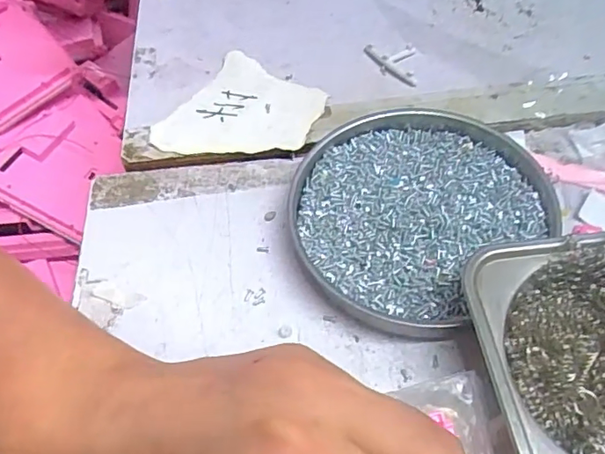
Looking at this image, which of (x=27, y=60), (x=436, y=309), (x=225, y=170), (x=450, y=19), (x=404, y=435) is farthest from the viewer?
(x=27, y=60)

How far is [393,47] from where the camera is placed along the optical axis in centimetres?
38.7

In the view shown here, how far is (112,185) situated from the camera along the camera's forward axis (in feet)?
1.121

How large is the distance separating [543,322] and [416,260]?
0.075 m

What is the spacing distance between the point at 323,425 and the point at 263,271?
162 millimetres

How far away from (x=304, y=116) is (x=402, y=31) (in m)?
0.113

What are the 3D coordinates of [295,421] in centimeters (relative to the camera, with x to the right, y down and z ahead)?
(-0.2, 4.9, 14.1)

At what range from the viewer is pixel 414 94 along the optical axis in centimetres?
35.9

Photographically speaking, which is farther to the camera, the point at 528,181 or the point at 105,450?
the point at 528,181

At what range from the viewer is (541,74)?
1.180ft

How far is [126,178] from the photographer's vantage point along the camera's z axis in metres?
0.344

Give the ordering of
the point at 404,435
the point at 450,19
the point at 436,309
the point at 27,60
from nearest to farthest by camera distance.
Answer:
the point at 404,435, the point at 436,309, the point at 450,19, the point at 27,60

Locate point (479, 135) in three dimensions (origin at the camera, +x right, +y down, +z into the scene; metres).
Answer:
(0.104, -0.054, 0.325)

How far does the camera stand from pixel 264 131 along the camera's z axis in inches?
13.70

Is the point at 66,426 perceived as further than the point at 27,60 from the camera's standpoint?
No

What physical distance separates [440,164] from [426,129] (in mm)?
24

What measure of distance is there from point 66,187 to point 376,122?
41.0 centimetres

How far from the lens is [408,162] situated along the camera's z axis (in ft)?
1.072

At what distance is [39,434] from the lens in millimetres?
167

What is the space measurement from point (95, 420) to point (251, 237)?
0.162 meters

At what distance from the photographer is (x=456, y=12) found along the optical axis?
0.412m

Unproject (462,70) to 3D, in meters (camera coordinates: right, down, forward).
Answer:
(0.107, -0.104, 0.372)
